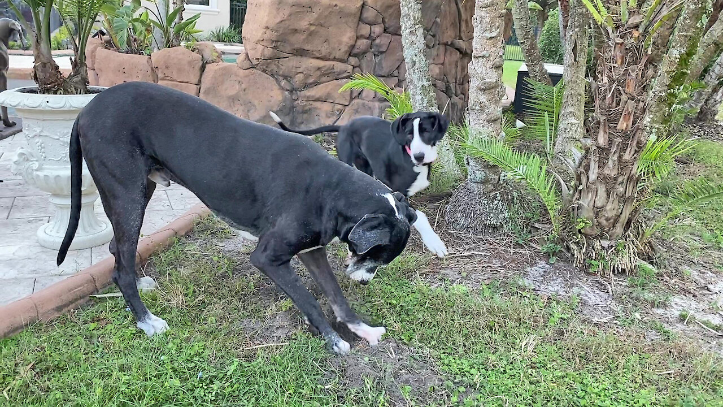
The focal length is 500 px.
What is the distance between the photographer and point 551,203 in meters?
3.59

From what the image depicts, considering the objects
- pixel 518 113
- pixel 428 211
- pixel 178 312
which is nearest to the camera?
pixel 178 312

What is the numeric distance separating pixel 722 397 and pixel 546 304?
98 centimetres

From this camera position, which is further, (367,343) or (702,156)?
(702,156)

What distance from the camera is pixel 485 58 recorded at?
3832 mm

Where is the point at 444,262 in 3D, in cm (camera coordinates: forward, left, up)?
(364, -60, -43)

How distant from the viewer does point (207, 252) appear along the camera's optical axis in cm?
358

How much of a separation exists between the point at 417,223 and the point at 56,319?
91.6 inches

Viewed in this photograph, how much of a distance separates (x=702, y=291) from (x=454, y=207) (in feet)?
6.02

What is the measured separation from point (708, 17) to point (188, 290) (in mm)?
7526

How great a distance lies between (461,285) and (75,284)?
235 centimetres

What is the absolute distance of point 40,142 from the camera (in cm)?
332

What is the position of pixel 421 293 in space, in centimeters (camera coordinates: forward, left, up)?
(315, -38, -57)

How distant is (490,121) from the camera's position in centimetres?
404

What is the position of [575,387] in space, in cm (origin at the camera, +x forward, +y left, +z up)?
(246, -105, -90)

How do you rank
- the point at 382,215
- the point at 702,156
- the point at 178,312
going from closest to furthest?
1. the point at 382,215
2. the point at 178,312
3. the point at 702,156

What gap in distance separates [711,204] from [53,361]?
564 centimetres

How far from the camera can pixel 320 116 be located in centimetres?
659

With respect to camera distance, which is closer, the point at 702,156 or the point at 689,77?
the point at 689,77

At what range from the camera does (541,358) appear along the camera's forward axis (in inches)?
104

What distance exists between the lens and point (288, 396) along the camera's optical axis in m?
2.30

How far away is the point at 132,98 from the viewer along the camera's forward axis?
8.68 feet
